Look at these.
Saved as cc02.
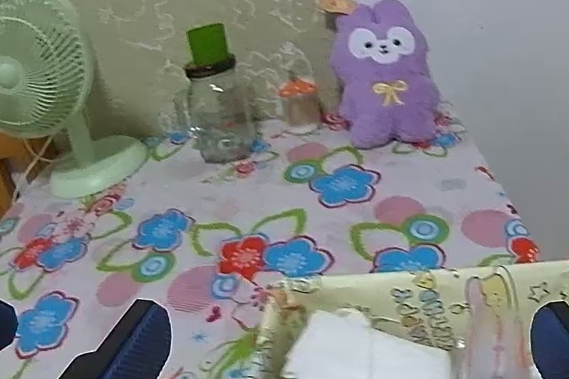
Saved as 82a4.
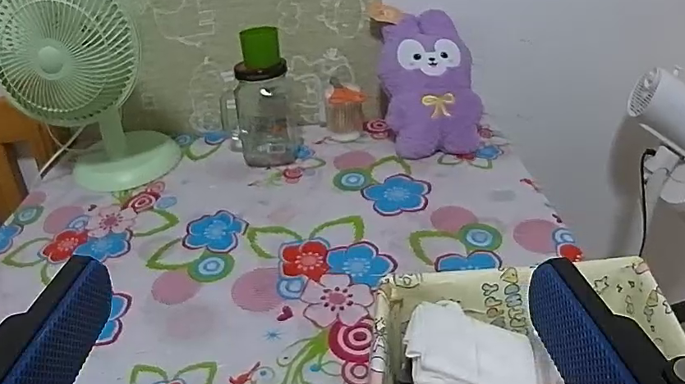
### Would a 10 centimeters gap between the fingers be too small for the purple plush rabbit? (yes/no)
Yes.

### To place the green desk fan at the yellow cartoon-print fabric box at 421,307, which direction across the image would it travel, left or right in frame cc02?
Right.

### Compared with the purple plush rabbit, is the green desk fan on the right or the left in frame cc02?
Left.

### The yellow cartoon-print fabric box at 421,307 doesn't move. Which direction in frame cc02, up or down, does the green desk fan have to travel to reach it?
Down.

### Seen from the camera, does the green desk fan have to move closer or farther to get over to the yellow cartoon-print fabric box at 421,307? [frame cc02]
Closer.

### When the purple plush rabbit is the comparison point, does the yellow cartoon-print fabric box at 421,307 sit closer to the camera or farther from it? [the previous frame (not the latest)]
Closer.

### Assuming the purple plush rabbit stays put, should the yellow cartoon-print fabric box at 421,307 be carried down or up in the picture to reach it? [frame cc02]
Up.

